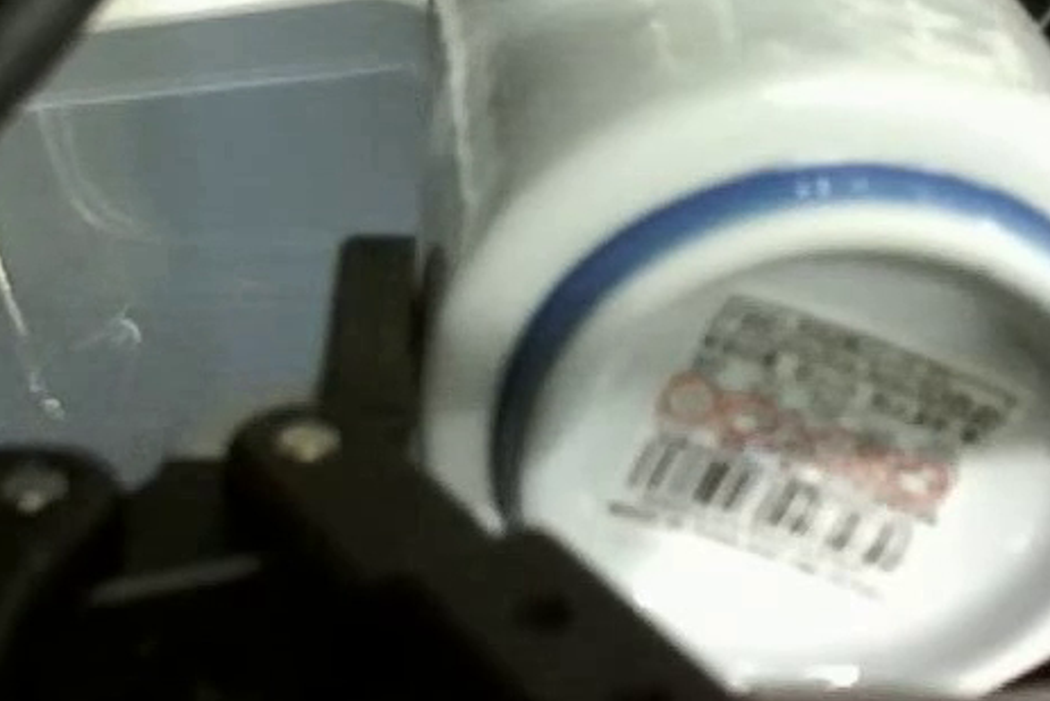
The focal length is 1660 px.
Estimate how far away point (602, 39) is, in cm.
14.7
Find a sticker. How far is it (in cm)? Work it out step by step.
Pixel: (815, 429)
Edge pixels: (661, 397), (949, 496)
Size in the image = √((949 − 661)² + (496 − 397)²) = 305 px
True size ≈ 2.7 cm
Depth = focal length × true size / size in the image = 1660 × 2.7 / 305 = 14.7 cm
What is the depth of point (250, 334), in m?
0.308
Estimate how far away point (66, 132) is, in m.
0.293
